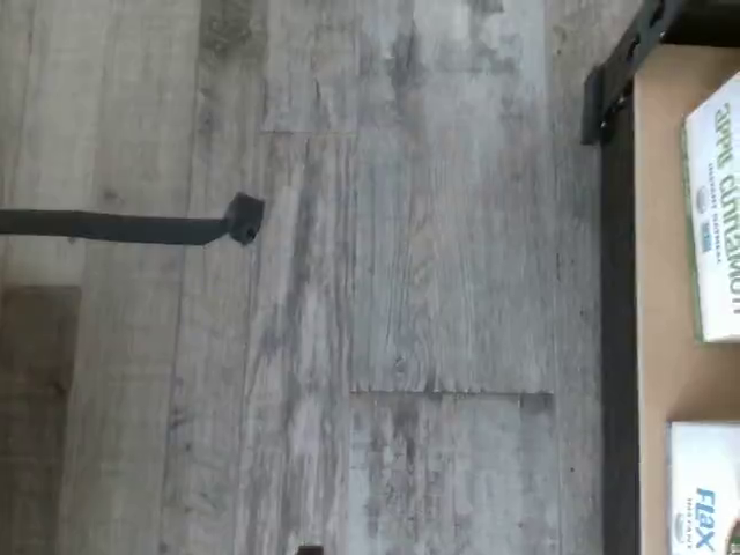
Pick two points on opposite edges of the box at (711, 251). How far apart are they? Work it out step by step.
True size ≈ 12.5 cm
Opposite edges: (711, 96), (711, 341)
Size in pixels = 341 − 96 = 245 px
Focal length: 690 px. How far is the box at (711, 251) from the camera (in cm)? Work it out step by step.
Depth = focal length × true size ÷ size in pixels = 690 × 12.5 ÷ 245 = 35.2 cm
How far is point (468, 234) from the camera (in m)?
0.47
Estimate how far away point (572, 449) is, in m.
0.45
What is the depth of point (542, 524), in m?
0.44
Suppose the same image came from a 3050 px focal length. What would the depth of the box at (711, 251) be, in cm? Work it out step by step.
Depth = focal length × true size ÷ size in pixels = 3050 × 12.5 ÷ 245 = 155.6 cm
